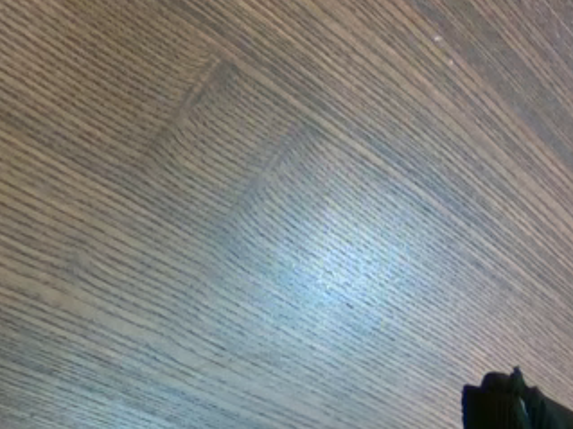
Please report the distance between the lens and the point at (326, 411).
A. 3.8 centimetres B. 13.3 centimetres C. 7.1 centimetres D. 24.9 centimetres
D. 24.9 centimetres
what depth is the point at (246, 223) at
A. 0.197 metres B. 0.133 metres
A. 0.197 metres
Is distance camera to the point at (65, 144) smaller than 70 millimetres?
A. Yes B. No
B. No
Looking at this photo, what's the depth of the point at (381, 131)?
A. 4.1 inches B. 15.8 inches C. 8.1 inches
C. 8.1 inches
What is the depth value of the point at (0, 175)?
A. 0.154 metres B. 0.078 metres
A. 0.154 metres
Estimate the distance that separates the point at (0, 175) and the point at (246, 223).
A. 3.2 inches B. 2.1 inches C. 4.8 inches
A. 3.2 inches
